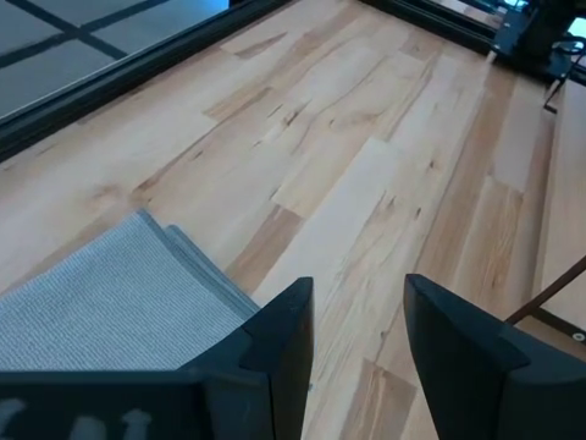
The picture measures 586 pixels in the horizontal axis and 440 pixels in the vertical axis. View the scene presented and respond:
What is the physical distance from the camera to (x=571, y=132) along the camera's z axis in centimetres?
42.2

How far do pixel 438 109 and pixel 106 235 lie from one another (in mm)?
409

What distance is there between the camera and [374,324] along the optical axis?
0.290 meters

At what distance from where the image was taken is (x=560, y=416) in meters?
0.044

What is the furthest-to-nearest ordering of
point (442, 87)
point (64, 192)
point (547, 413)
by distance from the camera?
point (442, 87), point (64, 192), point (547, 413)

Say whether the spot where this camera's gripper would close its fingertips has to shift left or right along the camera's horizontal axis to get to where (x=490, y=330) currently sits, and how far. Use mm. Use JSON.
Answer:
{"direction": "right", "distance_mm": 18}

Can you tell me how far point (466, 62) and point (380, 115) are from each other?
241mm

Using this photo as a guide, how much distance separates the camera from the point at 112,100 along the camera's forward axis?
1.305ft

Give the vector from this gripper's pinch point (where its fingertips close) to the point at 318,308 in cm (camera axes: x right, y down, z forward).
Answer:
(0.1, 4.5, 18.3)

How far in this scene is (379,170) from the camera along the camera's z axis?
1.307 ft

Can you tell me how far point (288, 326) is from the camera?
0.074m

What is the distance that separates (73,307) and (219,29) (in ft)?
1.290

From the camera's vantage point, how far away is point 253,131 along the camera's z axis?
40.5 cm

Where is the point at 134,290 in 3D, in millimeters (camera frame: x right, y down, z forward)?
(-100, 45, 258)

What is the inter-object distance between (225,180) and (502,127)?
1.198ft

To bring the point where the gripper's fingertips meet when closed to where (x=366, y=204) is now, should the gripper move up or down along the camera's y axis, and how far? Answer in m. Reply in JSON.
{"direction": "up", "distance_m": 0.034}

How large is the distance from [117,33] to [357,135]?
193.7cm

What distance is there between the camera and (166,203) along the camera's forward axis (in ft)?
1.081

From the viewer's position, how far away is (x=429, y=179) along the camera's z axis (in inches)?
15.85

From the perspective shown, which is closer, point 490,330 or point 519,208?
point 490,330

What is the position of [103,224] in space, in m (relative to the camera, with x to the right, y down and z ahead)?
(-0.142, 0.003, 0.307)

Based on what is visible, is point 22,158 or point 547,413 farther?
point 22,158

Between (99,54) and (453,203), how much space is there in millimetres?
1895

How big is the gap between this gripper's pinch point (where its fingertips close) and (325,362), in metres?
0.175

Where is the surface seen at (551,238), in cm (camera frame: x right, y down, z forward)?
(21.6, 1.6, 31.4)

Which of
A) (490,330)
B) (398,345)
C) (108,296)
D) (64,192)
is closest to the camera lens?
(490,330)

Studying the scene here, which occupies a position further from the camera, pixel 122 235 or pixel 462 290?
pixel 462 290
